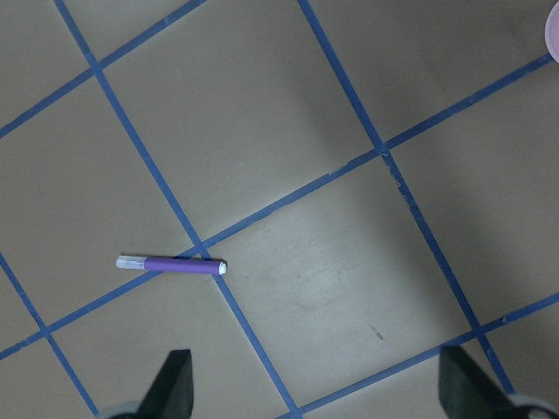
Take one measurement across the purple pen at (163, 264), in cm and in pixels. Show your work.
True size ≈ 12.6 cm
Opposite edges: (116, 262), (226, 267)
Apparent size = √((226 − 116)² + (267 − 262)²) = 110 px
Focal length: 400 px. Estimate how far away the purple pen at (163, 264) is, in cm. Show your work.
Depth = focal length × true size ÷ apparent size = 400 × 12.6 ÷ 110 = 45.8 cm
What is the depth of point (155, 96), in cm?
42.9
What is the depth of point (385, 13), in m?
0.41
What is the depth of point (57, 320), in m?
0.47
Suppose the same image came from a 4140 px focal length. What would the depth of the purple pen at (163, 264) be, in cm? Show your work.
Depth = focal length × true size ÷ apparent size = 4140 × 12.6 ÷ 110 = 474.2 cm
